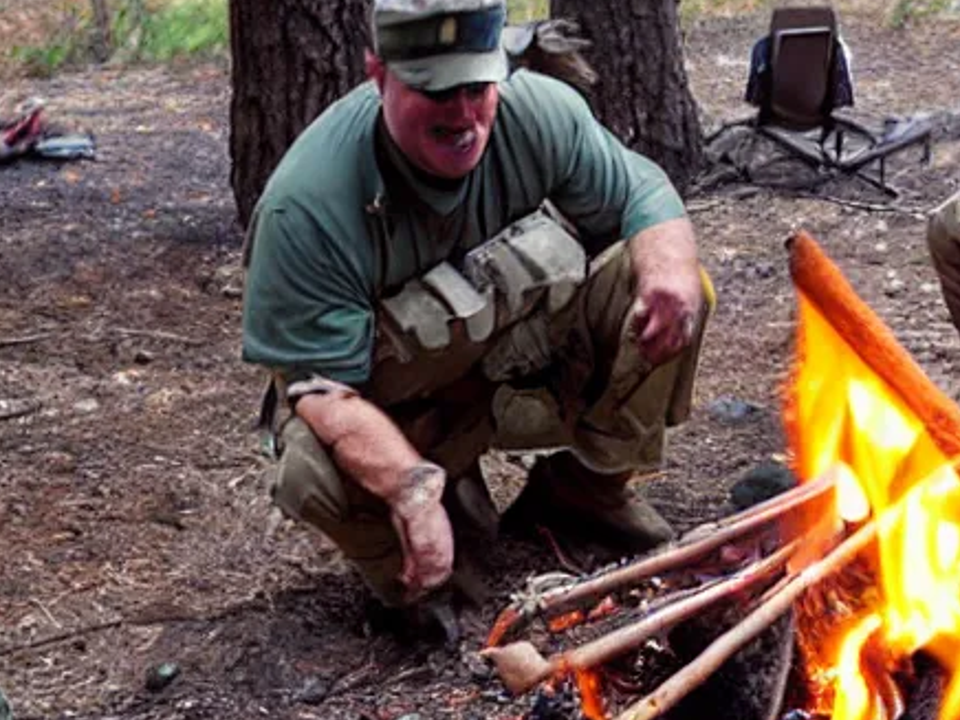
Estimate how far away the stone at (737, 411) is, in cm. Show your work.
Edges: (705, 409), (763, 409)
Real span ≈ 19.0 cm
Span in pixels = 763 - 705 = 58 px
Focal length ≈ 1550 px
Depth = focal length · real span / span in pixels = 1550 · 19.0 / 58 = 507.8 cm
